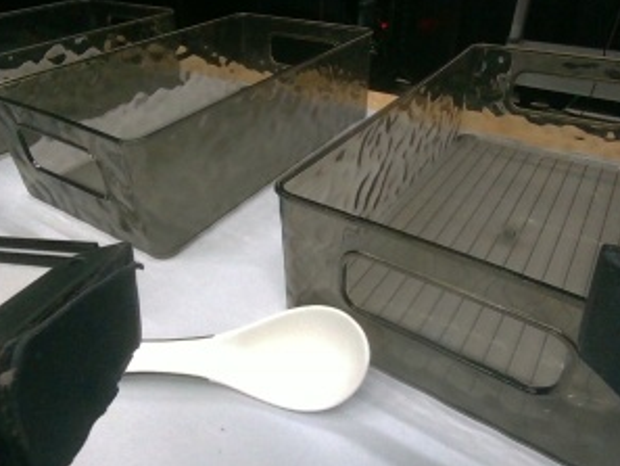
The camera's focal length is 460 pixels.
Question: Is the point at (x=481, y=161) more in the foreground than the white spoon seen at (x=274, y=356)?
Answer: no

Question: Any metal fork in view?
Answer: no

